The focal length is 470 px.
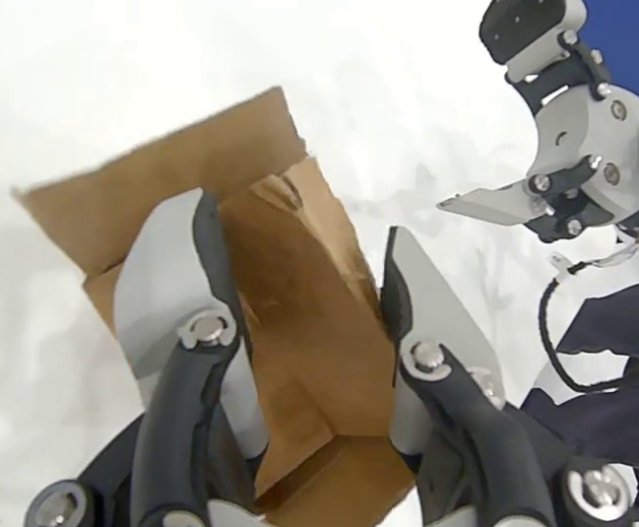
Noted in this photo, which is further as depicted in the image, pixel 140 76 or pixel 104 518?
pixel 140 76

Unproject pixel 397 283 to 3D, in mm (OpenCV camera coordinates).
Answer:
(17, 4, 103)

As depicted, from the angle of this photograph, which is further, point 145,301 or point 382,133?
point 382,133

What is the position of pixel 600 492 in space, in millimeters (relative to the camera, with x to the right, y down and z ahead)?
(41, 34, 67)

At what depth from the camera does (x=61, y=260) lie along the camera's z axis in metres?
0.197

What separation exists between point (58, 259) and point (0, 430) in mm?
68

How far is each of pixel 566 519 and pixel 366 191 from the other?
0.248m

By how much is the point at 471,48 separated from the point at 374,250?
0.215 meters

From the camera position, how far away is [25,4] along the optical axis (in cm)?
19.3

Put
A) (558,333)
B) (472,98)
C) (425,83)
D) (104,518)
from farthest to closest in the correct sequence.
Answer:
(558,333), (472,98), (425,83), (104,518)

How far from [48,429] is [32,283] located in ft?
0.190

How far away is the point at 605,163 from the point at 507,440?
8.64 inches

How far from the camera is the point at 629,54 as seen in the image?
858 millimetres

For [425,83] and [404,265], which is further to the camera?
[425,83]

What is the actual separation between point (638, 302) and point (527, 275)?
685 millimetres

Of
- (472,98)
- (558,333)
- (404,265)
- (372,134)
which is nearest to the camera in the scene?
(404,265)

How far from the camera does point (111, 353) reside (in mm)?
205

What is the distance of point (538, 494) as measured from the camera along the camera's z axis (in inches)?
2.45

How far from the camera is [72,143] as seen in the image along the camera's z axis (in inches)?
7.95

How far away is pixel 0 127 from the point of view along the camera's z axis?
0.186 m

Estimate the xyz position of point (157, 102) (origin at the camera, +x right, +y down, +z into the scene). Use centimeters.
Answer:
(-7.8, -7.7, 22.4)

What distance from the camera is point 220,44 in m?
0.247

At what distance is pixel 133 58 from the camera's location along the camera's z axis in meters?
0.219
